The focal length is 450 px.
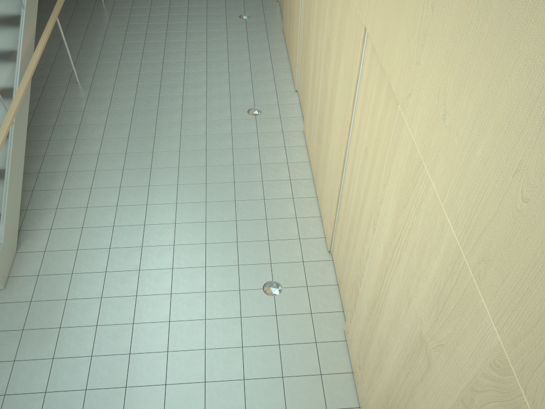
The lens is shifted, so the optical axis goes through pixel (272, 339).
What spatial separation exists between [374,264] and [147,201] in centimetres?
308

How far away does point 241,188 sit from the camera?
5.13m

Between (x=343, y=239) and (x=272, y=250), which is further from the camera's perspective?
(x=272, y=250)

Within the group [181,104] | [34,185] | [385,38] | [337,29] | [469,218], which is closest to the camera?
[469,218]

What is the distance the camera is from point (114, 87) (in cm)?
633

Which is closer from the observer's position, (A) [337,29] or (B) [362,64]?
(B) [362,64]

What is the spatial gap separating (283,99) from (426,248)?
16.5 ft

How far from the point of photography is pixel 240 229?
15.6 ft

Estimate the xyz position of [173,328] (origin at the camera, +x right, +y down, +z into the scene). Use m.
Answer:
(-0.88, -0.10, 4.04)

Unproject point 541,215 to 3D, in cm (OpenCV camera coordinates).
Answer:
(77, -35, 129)

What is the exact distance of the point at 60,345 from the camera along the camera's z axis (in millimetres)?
3929

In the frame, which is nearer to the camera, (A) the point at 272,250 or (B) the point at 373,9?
(B) the point at 373,9

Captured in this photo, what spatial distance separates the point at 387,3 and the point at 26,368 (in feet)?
12.0

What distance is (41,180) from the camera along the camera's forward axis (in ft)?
17.0

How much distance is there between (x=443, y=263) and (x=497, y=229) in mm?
436

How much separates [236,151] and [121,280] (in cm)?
232

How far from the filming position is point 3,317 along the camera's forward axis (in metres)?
4.10

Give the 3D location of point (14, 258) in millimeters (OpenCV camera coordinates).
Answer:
(-2571, -815, 4499)

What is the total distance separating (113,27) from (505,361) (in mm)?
8501

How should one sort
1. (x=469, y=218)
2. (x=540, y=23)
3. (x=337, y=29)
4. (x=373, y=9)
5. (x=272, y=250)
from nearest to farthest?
(x=540, y=23) → (x=469, y=218) → (x=373, y=9) → (x=337, y=29) → (x=272, y=250)

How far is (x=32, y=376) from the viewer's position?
12.3 feet

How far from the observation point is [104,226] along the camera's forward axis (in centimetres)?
477

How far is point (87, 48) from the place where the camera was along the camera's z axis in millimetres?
6961
